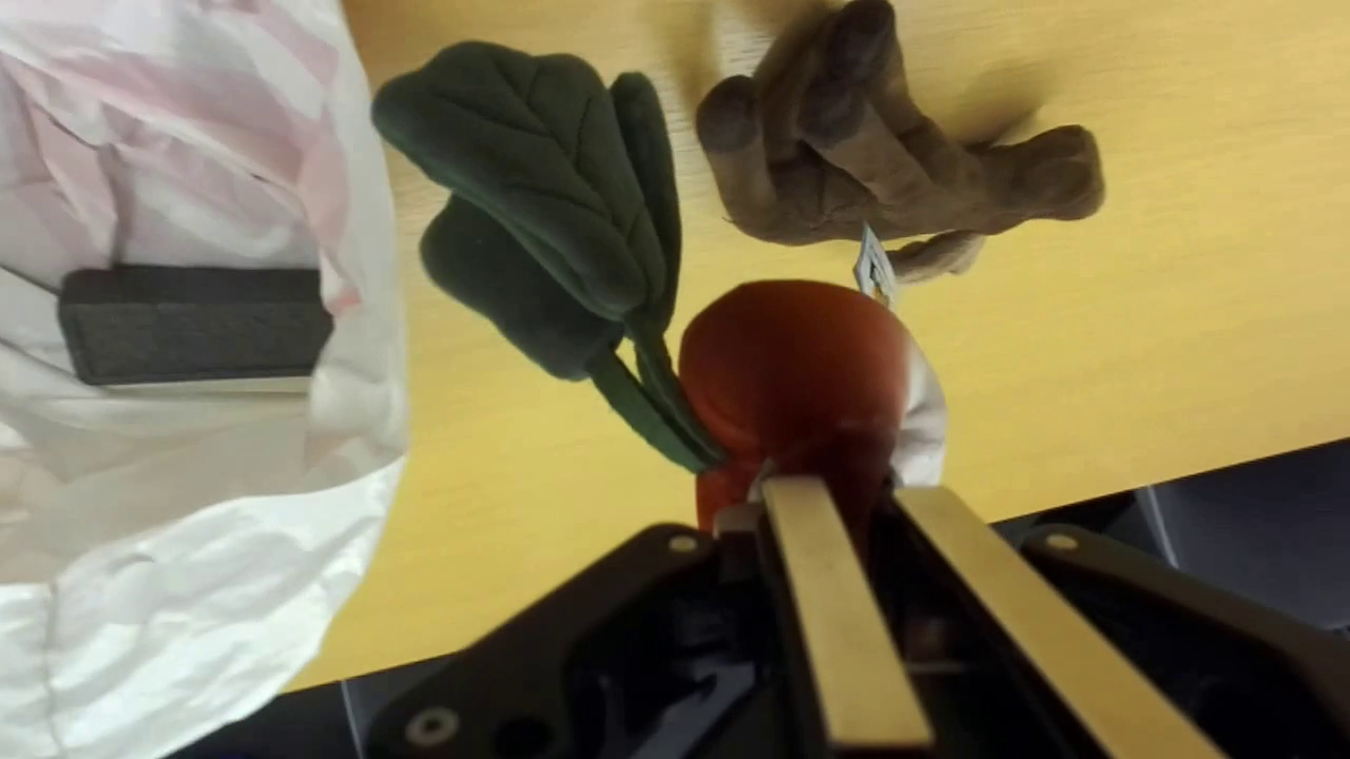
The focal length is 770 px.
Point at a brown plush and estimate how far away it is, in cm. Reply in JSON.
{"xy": [886, 190], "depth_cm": 37.0}
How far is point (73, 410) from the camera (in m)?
0.41
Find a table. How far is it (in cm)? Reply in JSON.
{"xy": [1138, 306], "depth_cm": 62.3}
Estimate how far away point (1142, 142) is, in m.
0.47
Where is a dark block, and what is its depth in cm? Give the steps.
Position in the image: (199, 327)
Opposite edges: (192, 267), (198, 381)
Size in pixels = √((198 - 192)² + (381 - 267)²) = 114 px
Actual size ≈ 6.0 cm
Depth = focal length · actual size / size in pixels = 770 · 6.0 / 114 = 40.5 cm
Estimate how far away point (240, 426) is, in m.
0.44
